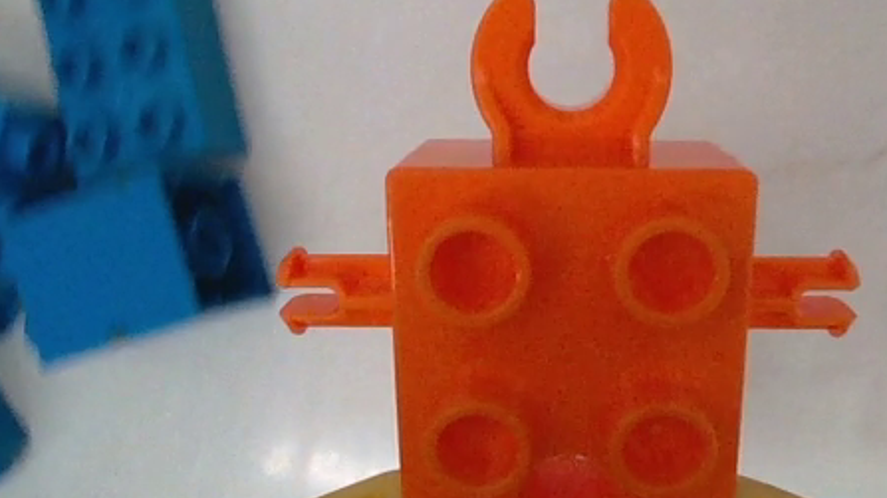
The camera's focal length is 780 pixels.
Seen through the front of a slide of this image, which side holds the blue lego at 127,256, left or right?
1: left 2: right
1
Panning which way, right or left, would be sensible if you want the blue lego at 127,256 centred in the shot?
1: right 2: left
2
